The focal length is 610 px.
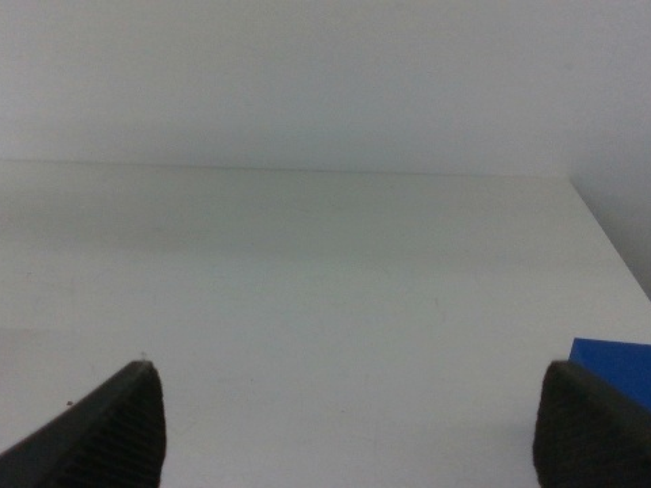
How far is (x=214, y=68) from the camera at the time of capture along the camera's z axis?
596 mm

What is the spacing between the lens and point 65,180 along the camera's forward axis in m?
0.589

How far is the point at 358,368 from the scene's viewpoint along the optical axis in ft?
1.253

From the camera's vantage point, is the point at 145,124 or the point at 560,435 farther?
the point at 145,124

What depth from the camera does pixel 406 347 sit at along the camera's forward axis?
40.0 cm

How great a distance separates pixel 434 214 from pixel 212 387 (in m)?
0.286

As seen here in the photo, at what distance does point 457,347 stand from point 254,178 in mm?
296

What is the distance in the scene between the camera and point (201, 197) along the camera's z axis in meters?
0.576

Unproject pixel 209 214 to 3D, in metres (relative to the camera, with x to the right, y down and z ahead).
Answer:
(-0.104, -0.026, 0.549)

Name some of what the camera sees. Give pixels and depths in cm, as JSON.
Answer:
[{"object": "blue cube", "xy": [640, 387], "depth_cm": 28.2}]

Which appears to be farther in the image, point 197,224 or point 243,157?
point 243,157

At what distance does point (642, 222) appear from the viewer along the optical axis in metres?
0.652

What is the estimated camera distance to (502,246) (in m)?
0.518

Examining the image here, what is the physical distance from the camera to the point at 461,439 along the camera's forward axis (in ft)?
1.103

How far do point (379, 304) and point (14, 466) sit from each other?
14.62 inches

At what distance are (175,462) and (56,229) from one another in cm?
27.9

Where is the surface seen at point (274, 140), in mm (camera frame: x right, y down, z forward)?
(-52, -107, 632)

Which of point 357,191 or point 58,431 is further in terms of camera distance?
point 357,191
